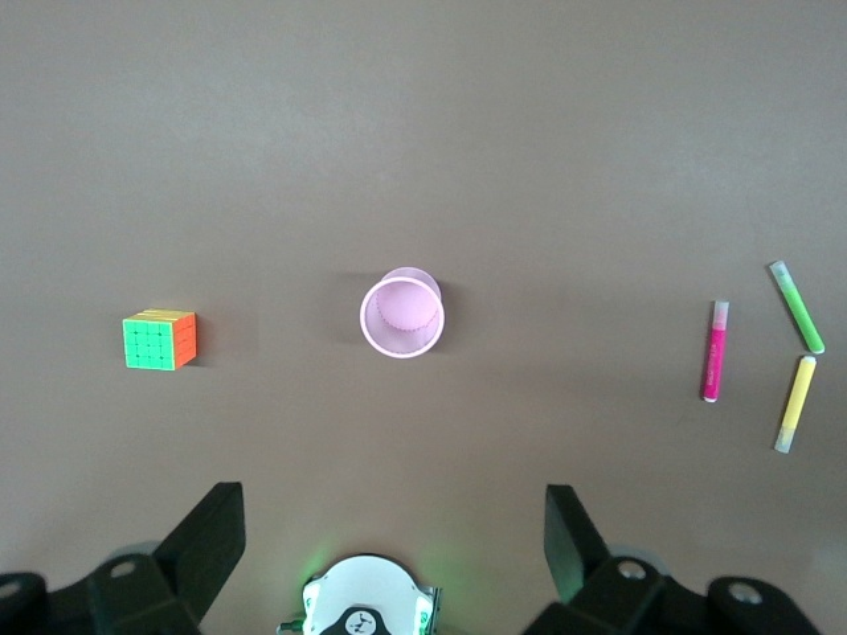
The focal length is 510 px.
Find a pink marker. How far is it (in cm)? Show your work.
Pixel: (721, 307)
Endpoints: (709, 401), (721, 300)
Size in the image = √((721 - 709)² + (401 - 300)²) = 102 px
Physical size ≈ 13.1 cm
Distance = focal length · physical size / size in the image = 510 · 13.1 / 102 = 65.5 cm
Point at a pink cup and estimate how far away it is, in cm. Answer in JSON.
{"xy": [401, 316], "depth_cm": 64.0}
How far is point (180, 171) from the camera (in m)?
0.617
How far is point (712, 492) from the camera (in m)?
0.695
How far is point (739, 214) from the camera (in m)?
0.610
